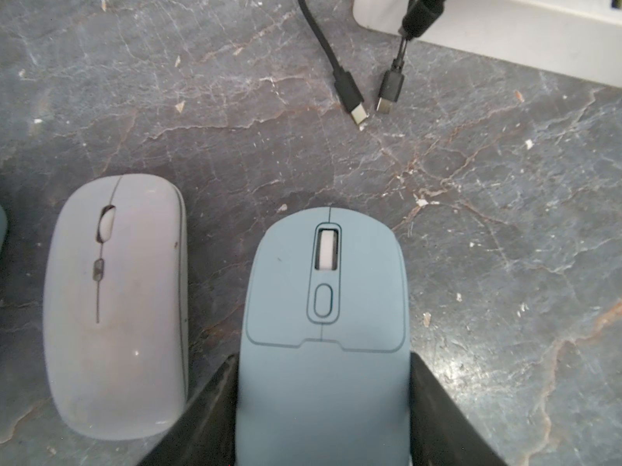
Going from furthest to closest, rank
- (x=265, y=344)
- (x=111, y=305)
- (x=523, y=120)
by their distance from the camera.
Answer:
(x=523, y=120) → (x=111, y=305) → (x=265, y=344)

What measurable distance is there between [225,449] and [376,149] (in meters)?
0.128

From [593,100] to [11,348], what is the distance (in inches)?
12.43

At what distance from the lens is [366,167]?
0.132 metres

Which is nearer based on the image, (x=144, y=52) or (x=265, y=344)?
(x=265, y=344)

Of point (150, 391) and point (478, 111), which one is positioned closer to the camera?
point (150, 391)

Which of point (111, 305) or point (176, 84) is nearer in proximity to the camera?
point (111, 305)

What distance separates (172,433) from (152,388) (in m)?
0.053

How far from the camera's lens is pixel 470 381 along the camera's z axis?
122mm

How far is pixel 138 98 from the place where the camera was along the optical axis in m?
0.140

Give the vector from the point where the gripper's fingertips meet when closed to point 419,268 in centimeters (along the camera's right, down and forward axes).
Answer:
(5.0, -3.2, 3.0)

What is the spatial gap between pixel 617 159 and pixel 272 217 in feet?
0.588

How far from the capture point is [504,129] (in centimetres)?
13.0

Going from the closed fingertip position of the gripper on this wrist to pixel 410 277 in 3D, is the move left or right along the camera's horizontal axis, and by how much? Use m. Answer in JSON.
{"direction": "right", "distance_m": 0.045}

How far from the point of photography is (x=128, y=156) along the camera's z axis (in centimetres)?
13.8

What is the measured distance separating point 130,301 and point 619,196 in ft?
0.765

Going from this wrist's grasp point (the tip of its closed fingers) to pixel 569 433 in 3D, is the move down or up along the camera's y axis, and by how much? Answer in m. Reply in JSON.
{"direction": "down", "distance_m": 0.039}

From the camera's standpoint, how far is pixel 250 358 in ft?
0.281

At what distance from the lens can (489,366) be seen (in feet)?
0.401

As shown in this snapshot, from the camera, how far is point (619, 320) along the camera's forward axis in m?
0.121

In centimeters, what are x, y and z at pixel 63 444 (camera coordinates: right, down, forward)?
(-11.5, 9.2, 12.8)

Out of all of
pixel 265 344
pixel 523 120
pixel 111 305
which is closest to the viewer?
pixel 265 344

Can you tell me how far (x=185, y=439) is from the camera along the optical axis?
64 mm

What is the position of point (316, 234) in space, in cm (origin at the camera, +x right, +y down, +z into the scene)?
(0.2, 0.0, 10.1)

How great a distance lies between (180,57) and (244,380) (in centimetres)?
15.2

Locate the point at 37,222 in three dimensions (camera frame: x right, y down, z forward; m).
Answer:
(-0.139, -0.005, 0.138)

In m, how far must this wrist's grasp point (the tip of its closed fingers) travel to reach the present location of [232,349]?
0.052
